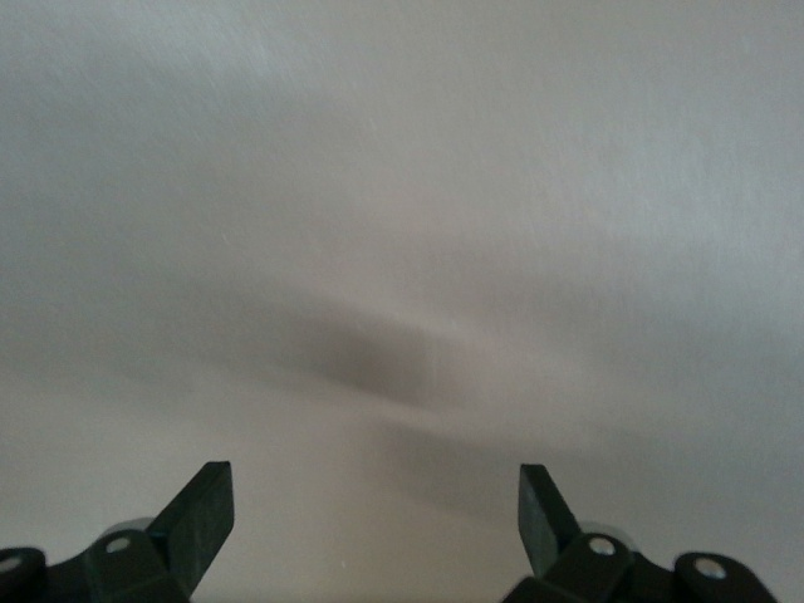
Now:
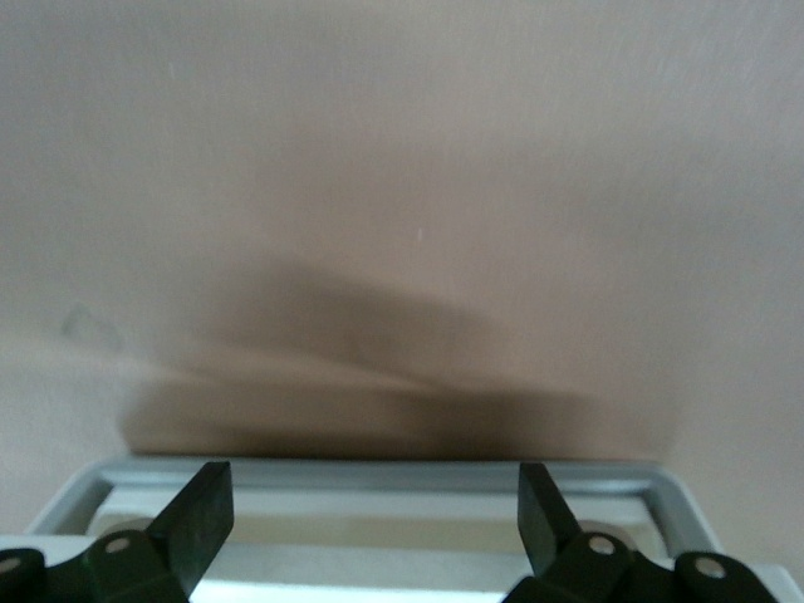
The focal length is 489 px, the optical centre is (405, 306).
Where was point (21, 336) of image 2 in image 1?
out of view
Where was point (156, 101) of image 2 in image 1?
[327, 584]
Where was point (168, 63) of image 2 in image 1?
[342, 568]
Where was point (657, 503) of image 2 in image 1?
out of view
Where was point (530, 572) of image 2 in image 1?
on the gripper
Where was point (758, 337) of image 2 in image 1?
out of view
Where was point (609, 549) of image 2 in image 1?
on the gripper
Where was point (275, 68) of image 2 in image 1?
[411, 577]
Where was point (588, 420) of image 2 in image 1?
out of view
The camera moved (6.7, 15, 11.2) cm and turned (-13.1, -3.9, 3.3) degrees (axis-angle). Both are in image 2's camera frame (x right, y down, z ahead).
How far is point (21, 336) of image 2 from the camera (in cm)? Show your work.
In image 1: out of view, so can't triangulate
Estimated depth ≈ 21.7 cm
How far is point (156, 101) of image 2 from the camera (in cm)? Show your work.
In image 1: (327, 584)
Lens distortion: small
With the camera's turn undone = (327, 584) rotated by (13.1, 3.9, -3.3) degrees = (378, 452)
Disparity in y = 452 - 101 = 351 px
Pixels from centre = 452 - 306 = 146 px
Depth = (focal length · move down - pixels from centre · move ahead) / disparity = (489 · 15 - 146 · 11.2) / 351 = (7335 - 1635.2) / 351 = 5699.8 / 351 = 16.2 cm
